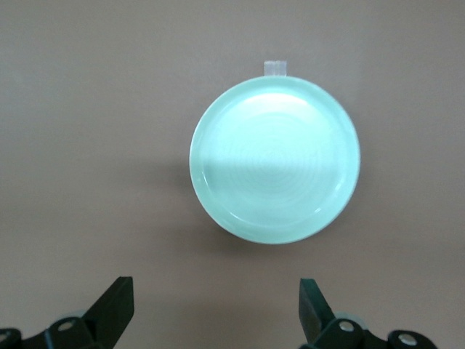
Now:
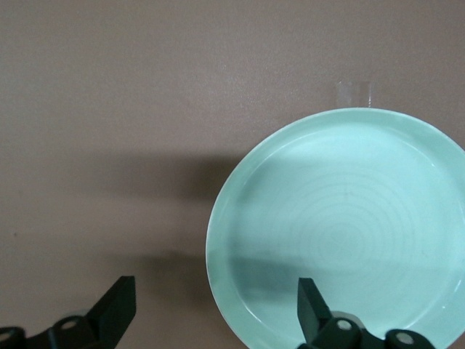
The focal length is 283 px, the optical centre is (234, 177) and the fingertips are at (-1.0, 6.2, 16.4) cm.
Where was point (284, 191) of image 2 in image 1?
[235, 129]
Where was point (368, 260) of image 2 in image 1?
[290, 170]
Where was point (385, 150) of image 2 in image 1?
[294, 102]
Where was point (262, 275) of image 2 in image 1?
[225, 182]
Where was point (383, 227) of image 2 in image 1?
[297, 149]
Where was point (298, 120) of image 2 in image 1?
[239, 83]
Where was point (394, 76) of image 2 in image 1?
[300, 56]
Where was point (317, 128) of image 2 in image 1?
[252, 89]
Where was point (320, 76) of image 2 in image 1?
[255, 58]
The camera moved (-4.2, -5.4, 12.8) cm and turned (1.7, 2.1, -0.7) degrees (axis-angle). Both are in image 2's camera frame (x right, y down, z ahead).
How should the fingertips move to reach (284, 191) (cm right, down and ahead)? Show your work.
In image 1: (235, 129)
Lens distortion: small
With the camera's turn undone = (235, 129) rotated by (-1.7, -2.1, 0.7) degrees = (225, 138)
Shift in x = 225 - 284 = -59 px
Pixels from centre = 225 - 234 = -9 px
Depth = (focal length * move right - pixels from centre * move ahead) / shift = (283 * (-4.2) - (-9) * 12.8) / (-59) = (-1188.6 - (-115.2)) / (-59) = -1073.4 / (-59) = 18.2 cm
Right of the camera = (x - centre x) * depth / focal length = (284 - 234) * 18.2 / 283 = 3.2 cm
Down from the camera = (y - centre y) * depth / focal length = (191 - 177) * 18.2 / 283 = 0.9 cm
Offset = (right, down, depth) - fingertips = (3.2, 0.9, 18.2) - (-1.0, 6.2, 16.4) = (4.2, -5.3, 1.8) cm
Is that point where the fingertips would close? no
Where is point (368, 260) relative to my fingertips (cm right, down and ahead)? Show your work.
In image 1: (290, 170)
Lens distortion: small
With the camera's turn undone = (290, 170) rotated by (-1.7, -2.1, 0.7) degrees = (279, 179)
Shift in x = 279 - 368 = -89 px
Pixels from centre = 279 - 234 = 45 px
Depth = (focal length * move right - pixels from centre * move ahead) / shift = (283 * (-4.2) - 45 * 12.8) / (-89) = (-1188.6 - 576) / (-89) = -1764.6 / (-89) = 19.8 cm
Right of the camera = (x - centre x) * depth / focal length = (368 - 234) * 19.8 / 283 = 9.4 cm
Down from the camera = (y - centre y) * depth / focal length = (260 - 177) * 19.8 / 283 = 5.8 cm
Offset = (right, down, depth) - fingertips = (9.4, 5.8, 19.8) - (-1.0, 6.2, 16.4) = (10.4, -0.4, 3.4) cm
Is that point where the fingertips would close? no
